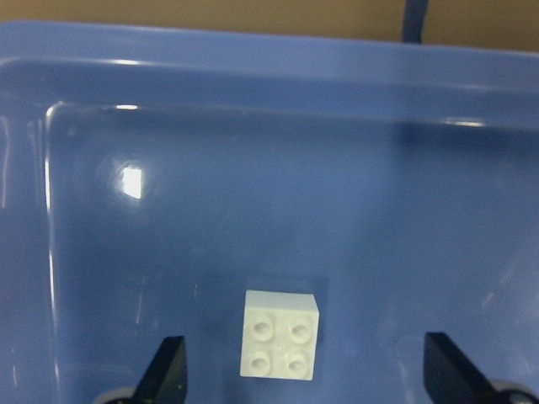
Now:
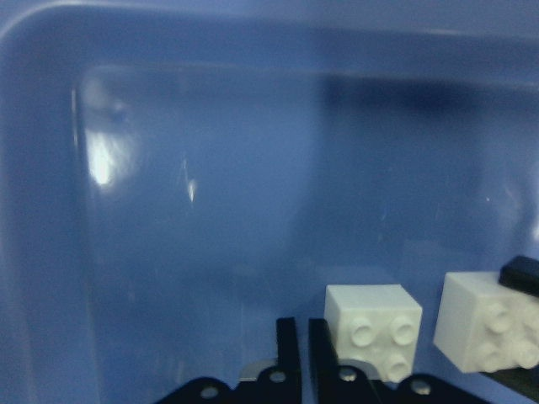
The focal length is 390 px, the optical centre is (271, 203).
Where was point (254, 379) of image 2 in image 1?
on the gripper
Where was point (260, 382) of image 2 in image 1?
on the gripper
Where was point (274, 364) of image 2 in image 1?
on the gripper
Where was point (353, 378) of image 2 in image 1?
on the gripper
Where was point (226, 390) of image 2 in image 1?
on the gripper
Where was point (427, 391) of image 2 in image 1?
on the gripper
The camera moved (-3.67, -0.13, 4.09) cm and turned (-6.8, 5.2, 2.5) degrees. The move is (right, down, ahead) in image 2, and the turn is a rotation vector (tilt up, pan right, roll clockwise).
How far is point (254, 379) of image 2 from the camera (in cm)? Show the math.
Same point in image 1: it moves with the camera, so can't triangulate
Estimated depth ≈ 11.8 cm
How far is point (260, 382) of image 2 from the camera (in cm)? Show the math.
Same point in image 1: it moves with the camera, so can't triangulate
Estimated depth ≈ 11.1 cm
